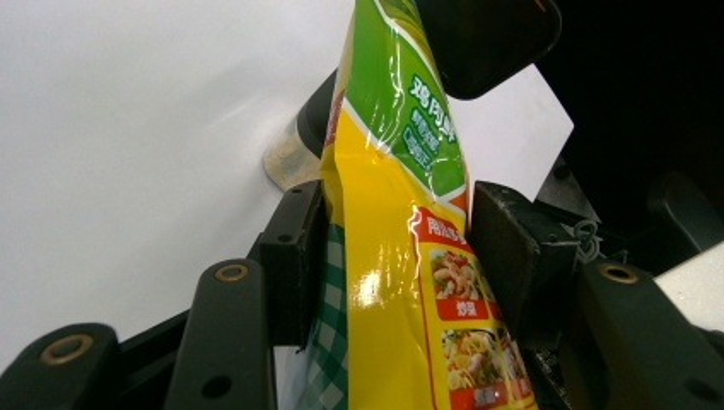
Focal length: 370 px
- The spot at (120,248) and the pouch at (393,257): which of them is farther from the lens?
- the spot at (120,248)
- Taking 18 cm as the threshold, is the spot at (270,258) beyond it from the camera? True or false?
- false
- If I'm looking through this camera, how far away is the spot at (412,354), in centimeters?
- 7.1 cm
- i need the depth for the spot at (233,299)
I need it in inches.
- 2.6 in
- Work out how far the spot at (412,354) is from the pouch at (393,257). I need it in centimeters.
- 1.9 cm
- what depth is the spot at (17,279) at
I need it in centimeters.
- 17.8 cm
